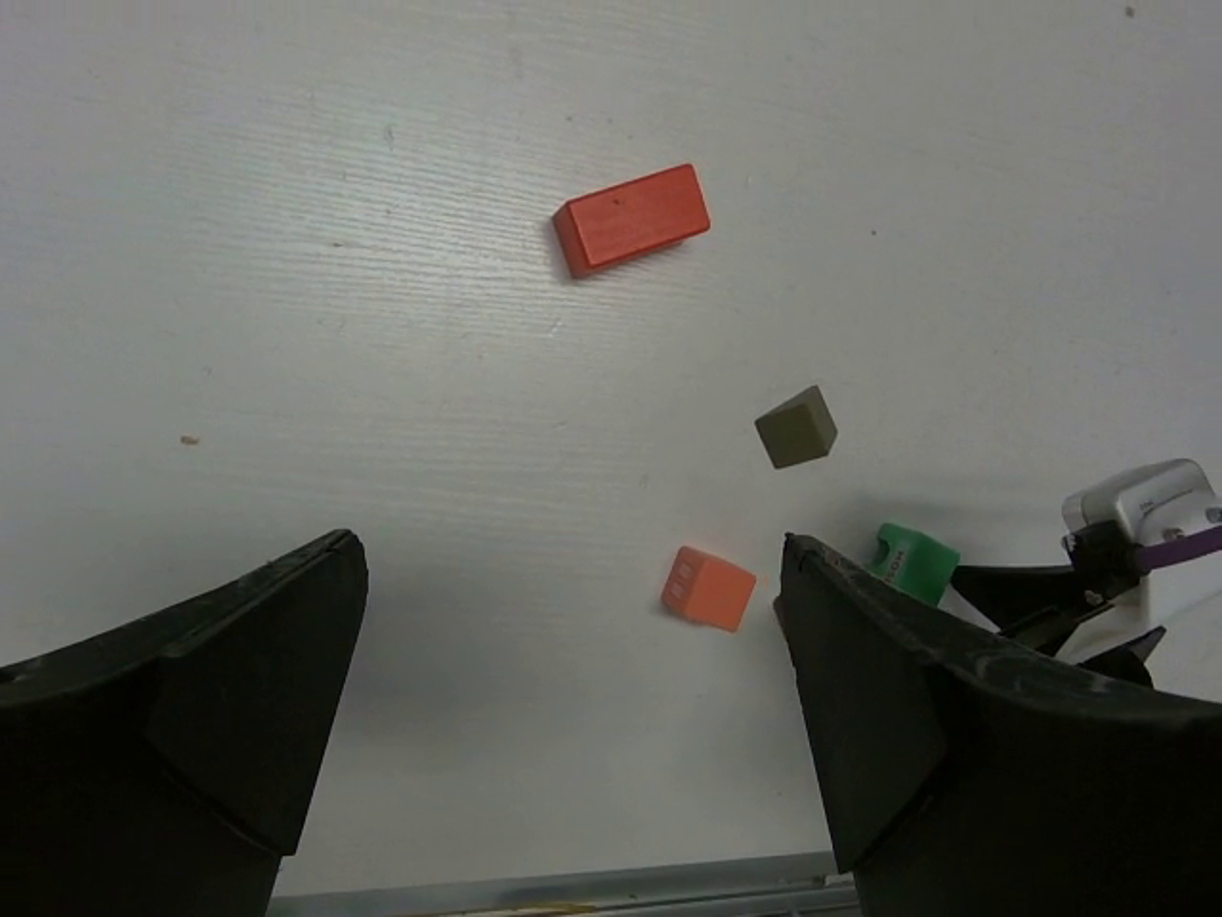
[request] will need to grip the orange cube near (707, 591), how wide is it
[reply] 3.8 cm
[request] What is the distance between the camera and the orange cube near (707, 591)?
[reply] 34.8 cm
